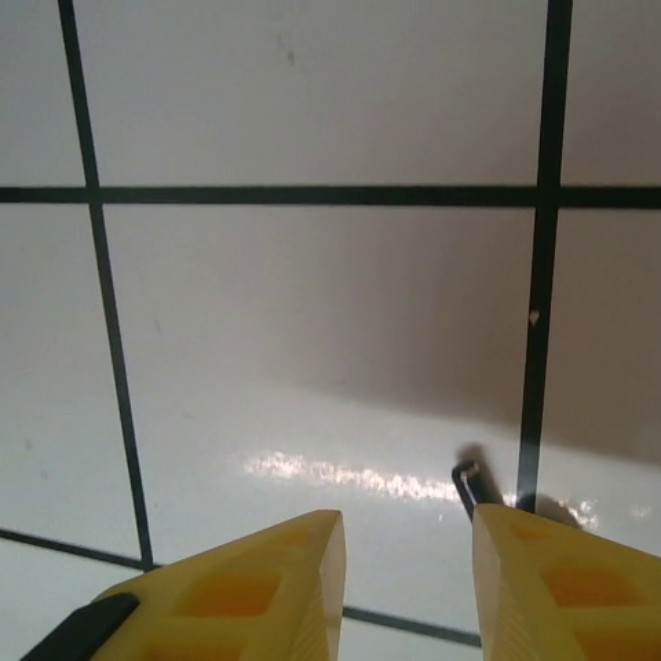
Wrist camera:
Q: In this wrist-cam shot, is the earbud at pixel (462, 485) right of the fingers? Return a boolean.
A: True
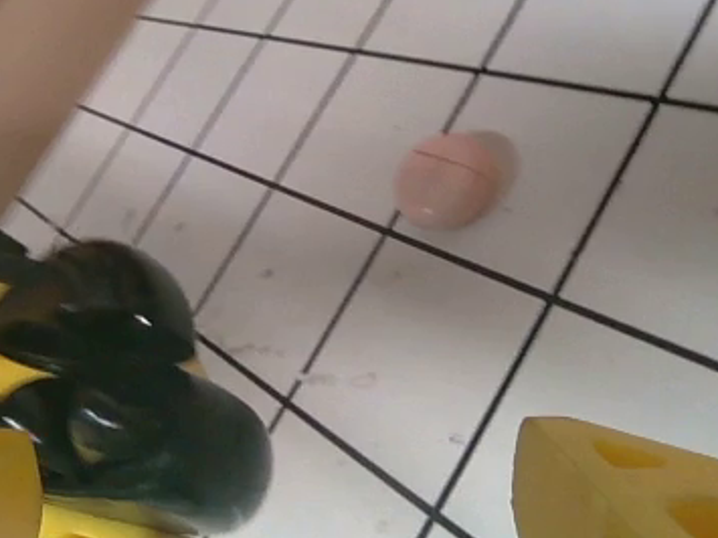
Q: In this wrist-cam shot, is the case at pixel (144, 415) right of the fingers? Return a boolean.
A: False
